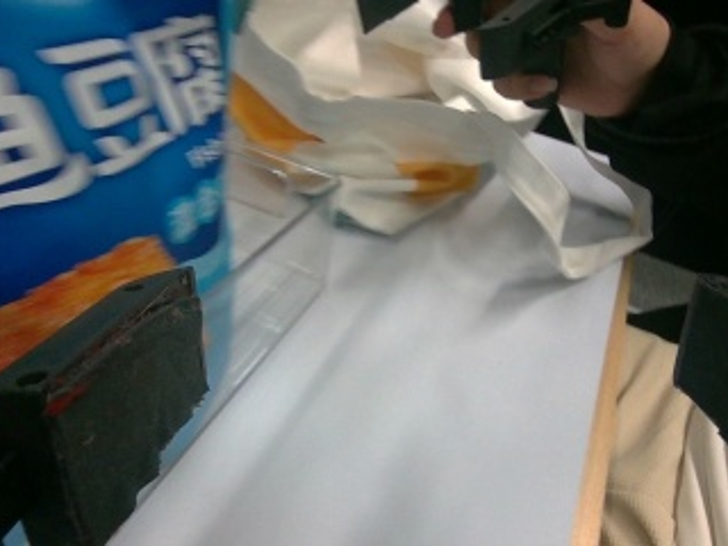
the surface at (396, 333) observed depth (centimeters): 29.9
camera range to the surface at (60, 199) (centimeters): 14.3
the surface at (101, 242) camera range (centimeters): 15.6
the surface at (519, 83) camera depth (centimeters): 27.4
